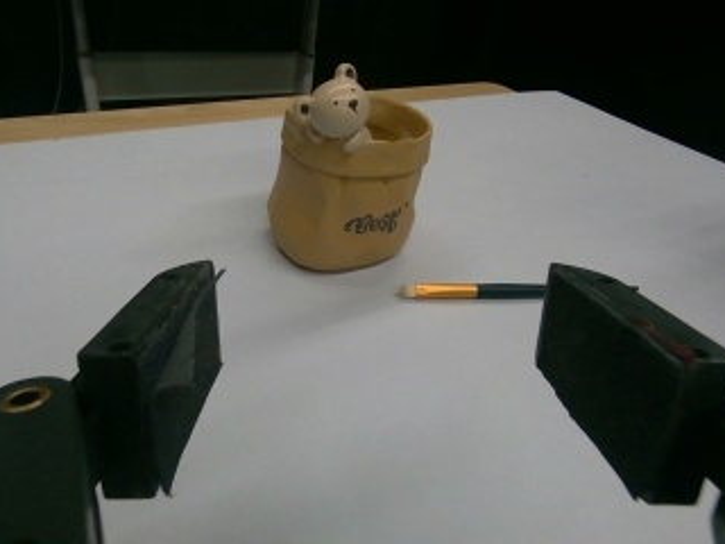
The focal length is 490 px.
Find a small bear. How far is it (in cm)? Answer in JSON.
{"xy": [336, 107], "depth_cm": 21.2}
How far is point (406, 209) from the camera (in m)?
0.268
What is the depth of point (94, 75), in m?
1.474
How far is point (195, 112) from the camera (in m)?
0.482
